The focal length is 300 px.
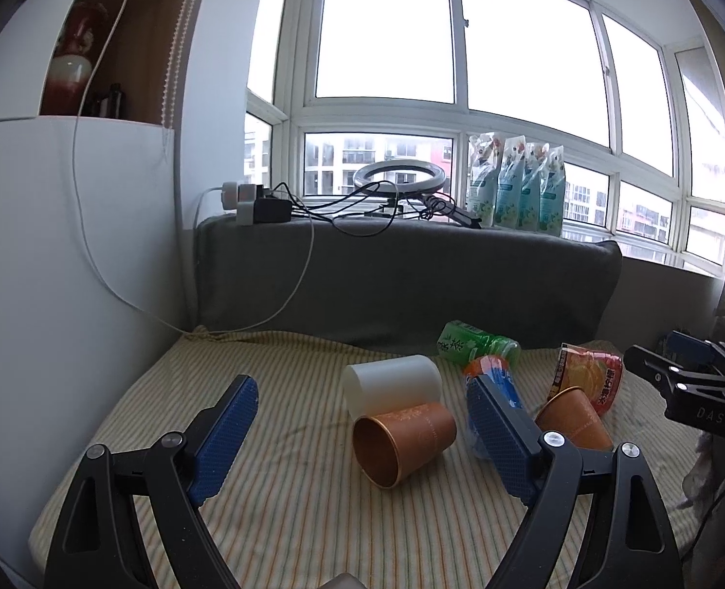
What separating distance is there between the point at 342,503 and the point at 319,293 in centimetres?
33.3

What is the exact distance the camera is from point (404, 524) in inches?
7.69

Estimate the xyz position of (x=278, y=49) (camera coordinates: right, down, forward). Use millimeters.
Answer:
(-353, -1030, 909)

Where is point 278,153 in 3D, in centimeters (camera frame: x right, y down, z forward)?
(-33.9, -56.8, 108.3)

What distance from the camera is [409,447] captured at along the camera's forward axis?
0.727ft

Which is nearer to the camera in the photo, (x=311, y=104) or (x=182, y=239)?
(x=182, y=239)

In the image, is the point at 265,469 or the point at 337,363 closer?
the point at 265,469

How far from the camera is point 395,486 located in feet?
0.78

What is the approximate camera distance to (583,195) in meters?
1.14

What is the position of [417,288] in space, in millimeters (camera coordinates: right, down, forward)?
(90, -10, 486)

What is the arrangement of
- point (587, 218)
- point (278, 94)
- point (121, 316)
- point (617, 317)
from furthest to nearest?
point (587, 218)
point (278, 94)
point (617, 317)
point (121, 316)

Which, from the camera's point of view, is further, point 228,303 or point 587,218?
point 587,218

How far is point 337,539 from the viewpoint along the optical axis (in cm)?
18.1

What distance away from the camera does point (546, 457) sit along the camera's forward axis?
6.1 cm

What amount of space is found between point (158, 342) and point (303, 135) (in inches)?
40.09

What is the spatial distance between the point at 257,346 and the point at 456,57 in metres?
1.34

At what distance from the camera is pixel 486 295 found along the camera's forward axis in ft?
1.60

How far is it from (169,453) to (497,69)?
154.8cm

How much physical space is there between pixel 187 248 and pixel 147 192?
141mm

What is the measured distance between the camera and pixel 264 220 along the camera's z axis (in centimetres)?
47.8

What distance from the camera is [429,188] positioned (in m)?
0.67

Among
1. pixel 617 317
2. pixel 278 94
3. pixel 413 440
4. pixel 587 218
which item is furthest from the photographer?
pixel 587 218

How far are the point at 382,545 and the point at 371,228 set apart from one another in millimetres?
413
